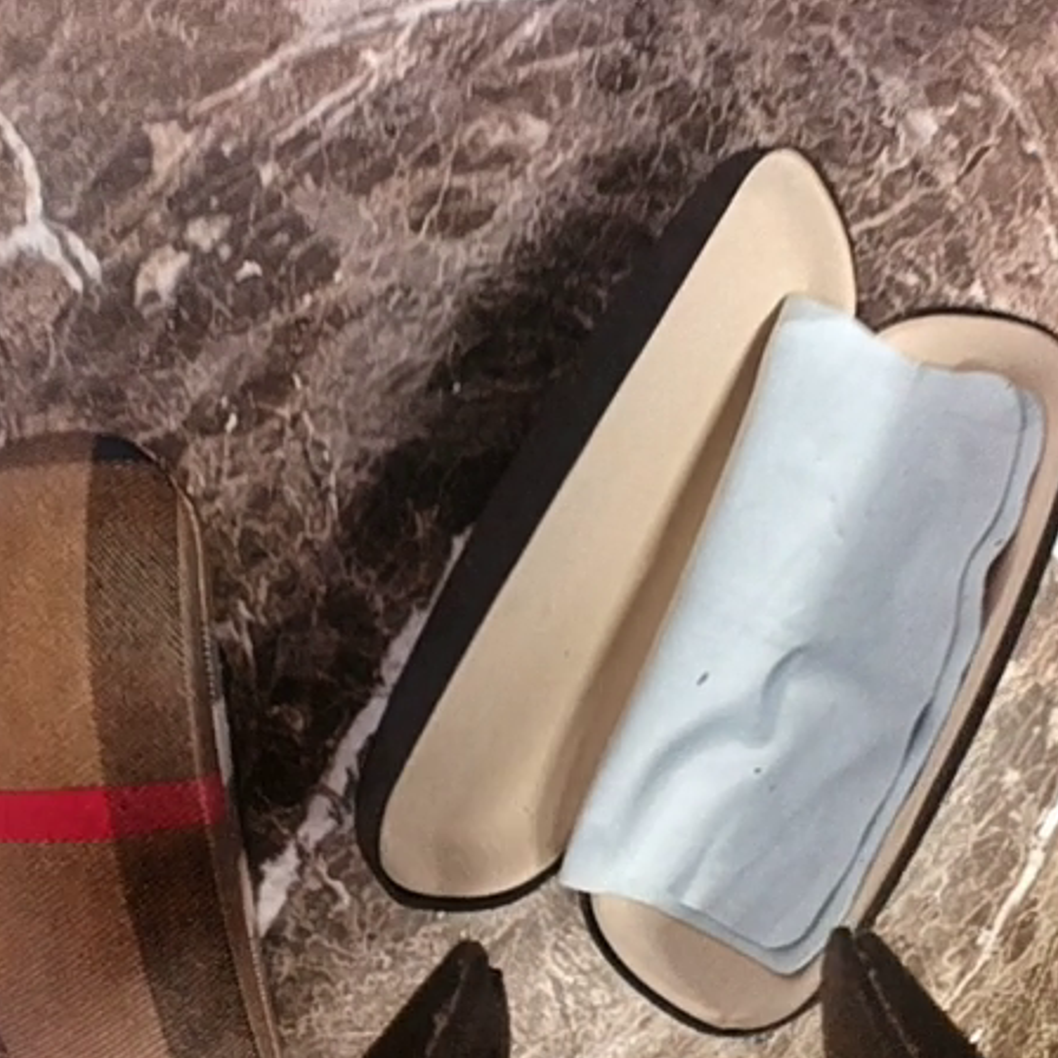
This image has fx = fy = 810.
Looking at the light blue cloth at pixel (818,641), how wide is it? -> 57 millimetres
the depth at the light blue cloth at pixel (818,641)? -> 168 millimetres
